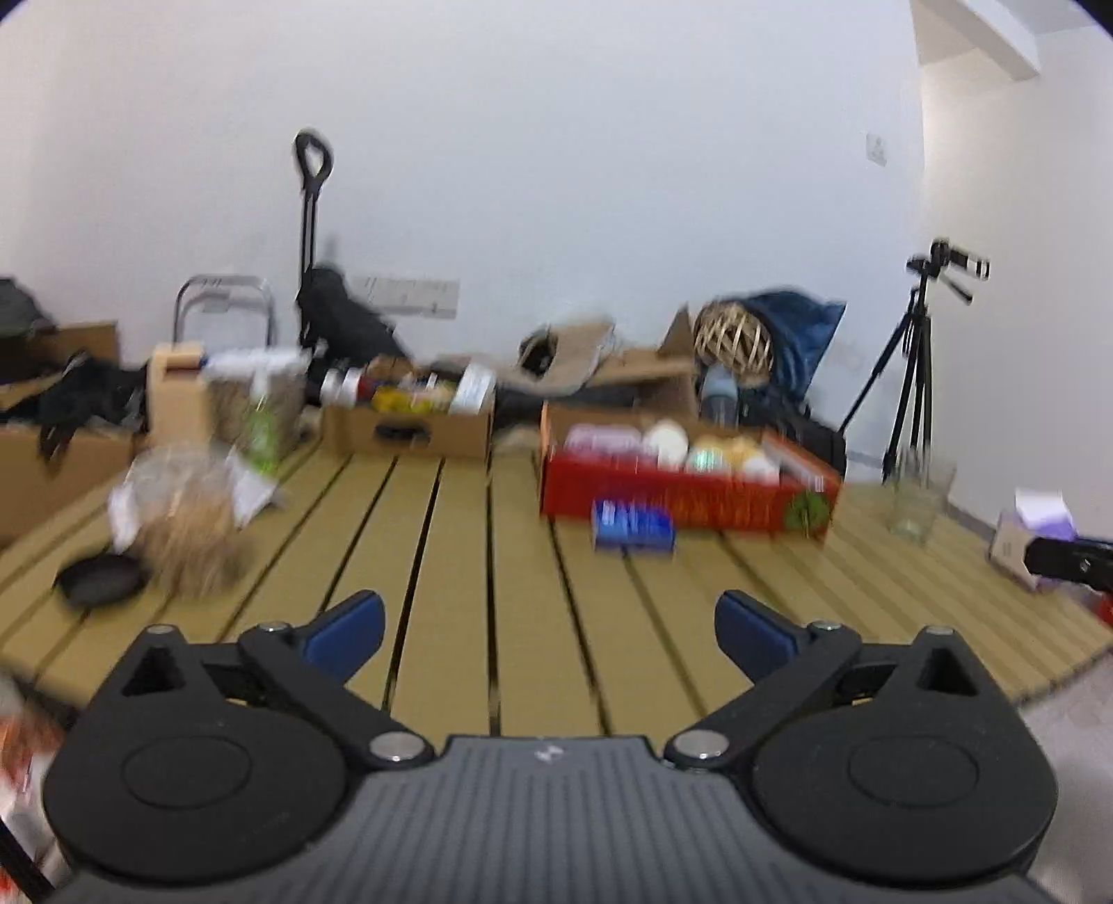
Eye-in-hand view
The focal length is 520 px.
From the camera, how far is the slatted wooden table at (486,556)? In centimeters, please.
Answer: Approx. 44.1 cm.
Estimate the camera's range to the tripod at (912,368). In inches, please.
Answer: Approx. 42.1 in.
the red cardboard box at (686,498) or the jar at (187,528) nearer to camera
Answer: The jar.
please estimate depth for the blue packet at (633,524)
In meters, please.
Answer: Approx. 0.469 m.
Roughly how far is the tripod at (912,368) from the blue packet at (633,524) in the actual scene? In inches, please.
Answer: Approx. 42.4 in.
